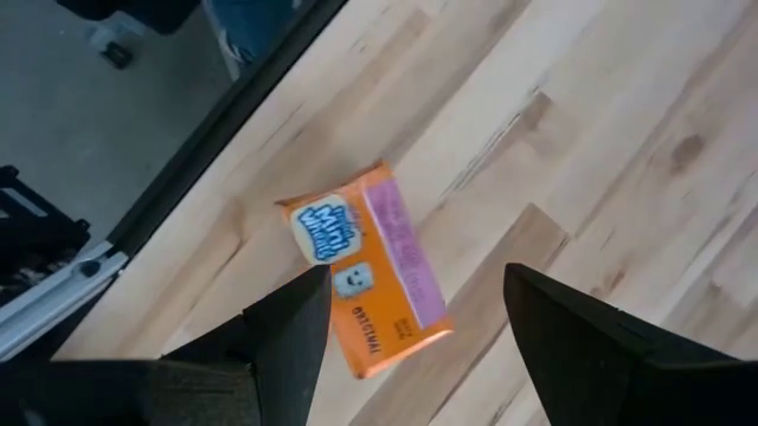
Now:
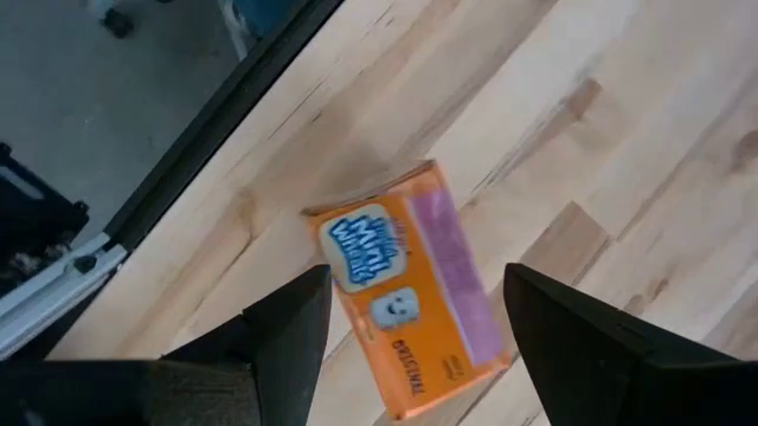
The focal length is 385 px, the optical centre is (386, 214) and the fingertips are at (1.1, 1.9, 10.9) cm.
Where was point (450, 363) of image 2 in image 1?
[401, 326]
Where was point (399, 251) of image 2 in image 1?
[356, 233]
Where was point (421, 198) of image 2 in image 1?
[373, 189]
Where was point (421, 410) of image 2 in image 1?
[378, 368]
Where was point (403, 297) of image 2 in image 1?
[360, 271]
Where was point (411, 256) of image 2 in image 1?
[366, 236]
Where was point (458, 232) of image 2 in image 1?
[406, 216]
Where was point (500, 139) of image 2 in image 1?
[463, 148]
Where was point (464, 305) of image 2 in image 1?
[412, 277]
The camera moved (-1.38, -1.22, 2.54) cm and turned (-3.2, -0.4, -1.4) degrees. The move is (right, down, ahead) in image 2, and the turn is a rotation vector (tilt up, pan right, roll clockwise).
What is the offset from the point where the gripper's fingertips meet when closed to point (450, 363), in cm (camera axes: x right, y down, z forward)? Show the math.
Match in image 1: (401, 326)
Lens distortion: small
Without the rotation = (401, 326) rotated by (3.2, 0.4, 1.4) degrees = (401, 303)
Shift in y = 303 - 363 = -60 px
Pixels from centre = 303 - 214 = 89 px
Depth = (focal length * move down - pixels from centre * move ahead) / shift = (385 * (-1.22) - 89 * 2.54) / (-60) = (-469.7 - 226.06) / (-60) = -695.76 / (-60) = 11.6 cm
Right of the camera = (x - centre x) * depth / focal length = (450 - 386) * 11.6 / 385 = 1.9 cm
Down from the camera = (y - centre y) * depth / focal length = (363 - 214) * 11.6 / 385 = 4.5 cm
From the fingertips = (right, down, depth) - fingertips = (1.9, 4.5, 11.6) - (1.1, 1.9, 10.9) = (0.8, 2.6, 0.7) cm
Is that point where the fingertips would close? no
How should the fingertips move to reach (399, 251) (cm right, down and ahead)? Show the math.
Match in image 1: (356, 233)
Lens distortion: small
Without the rotation = (356, 233) rotated by (3.2, 0.4, 1.4) degrees = (359, 211)
Shift in x = 359 - 399 = -40 px
Pixels from centre = 359 - 386 = -27 px
Depth = (focal length * move right - pixels from centre * move ahead) / shift = (385 * (-1.38) - (-27) * 2.54) / (-40) = (-531.3 - (-68.58)) / (-40) = -462.72 / (-40) = 11.6 cm
Right of the camera = (x - centre x) * depth / focal length = (399 - 386) * 11.6 / 385 = 0.4 cm
Down from the camera = (y - centre y) * depth / focal length = (251 - 214) * 11.6 / 385 = 1.1 cm
From the fingertips = (right, down, depth) - fingertips = (0.4, 1.1, 11.6) - (1.1, 1.9, 10.9) = (-0.7, -0.8, 0.7) cm
Is that point where the fingertips would close? maybe
